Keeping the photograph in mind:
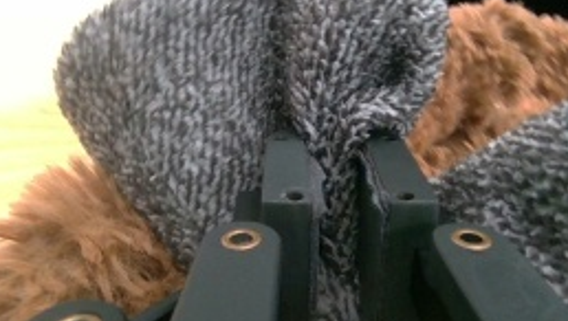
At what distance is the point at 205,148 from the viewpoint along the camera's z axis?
0.111 metres

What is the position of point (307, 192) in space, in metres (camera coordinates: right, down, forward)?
(0.004, 0.006, 0.086)

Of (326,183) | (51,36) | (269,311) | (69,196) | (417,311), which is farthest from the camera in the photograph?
(51,36)

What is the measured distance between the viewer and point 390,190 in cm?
8.5

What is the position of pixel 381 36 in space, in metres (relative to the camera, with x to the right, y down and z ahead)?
(0.022, -0.027, 0.106)

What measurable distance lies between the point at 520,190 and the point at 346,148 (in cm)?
3.8

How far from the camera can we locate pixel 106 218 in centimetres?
12.0

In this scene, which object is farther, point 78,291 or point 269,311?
point 78,291

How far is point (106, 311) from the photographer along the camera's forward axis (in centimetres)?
6.4

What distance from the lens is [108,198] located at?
125 millimetres

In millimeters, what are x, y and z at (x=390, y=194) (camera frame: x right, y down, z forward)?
(19, 6, 84)

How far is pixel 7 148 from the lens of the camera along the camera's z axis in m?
0.208

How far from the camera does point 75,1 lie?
0.927 feet

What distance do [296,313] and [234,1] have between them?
73 mm

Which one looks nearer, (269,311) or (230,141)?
(269,311)

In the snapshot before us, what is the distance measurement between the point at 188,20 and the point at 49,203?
0.188 ft

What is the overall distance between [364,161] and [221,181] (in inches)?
1.32

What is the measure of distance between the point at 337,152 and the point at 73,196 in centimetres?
7.0

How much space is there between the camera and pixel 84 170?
0.130 m

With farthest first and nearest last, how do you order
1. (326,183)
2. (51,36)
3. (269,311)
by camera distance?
1. (51,36)
2. (326,183)
3. (269,311)

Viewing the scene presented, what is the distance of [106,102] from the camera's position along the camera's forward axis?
112mm

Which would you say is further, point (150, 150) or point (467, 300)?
point (150, 150)
